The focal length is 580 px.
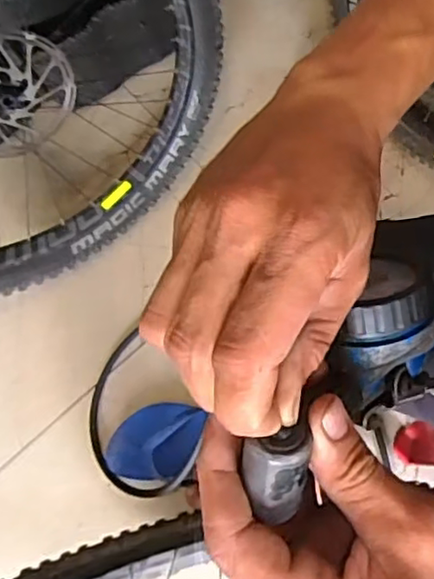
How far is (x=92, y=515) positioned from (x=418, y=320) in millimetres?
797

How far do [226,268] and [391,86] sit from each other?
0.123m

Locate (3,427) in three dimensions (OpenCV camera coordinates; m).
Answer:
(-0.299, 0.182, 1.042)

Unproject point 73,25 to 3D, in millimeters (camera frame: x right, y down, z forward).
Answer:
(-244, -457, 994)

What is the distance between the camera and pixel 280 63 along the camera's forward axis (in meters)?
1.108

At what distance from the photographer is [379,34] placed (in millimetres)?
259

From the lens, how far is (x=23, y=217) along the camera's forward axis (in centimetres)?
110.8

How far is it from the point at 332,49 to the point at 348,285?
0.116 meters

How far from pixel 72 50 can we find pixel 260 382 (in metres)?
0.964

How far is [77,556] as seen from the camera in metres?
0.874

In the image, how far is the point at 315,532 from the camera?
266mm

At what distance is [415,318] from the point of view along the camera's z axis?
0.260 meters

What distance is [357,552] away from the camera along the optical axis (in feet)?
0.791

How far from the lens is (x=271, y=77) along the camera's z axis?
1101mm

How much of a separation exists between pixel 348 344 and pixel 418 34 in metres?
0.154

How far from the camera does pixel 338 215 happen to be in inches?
8.26

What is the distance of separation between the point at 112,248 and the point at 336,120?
0.839 metres

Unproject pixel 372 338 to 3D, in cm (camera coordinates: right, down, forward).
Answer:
(7.0, 2.0, 26.2)
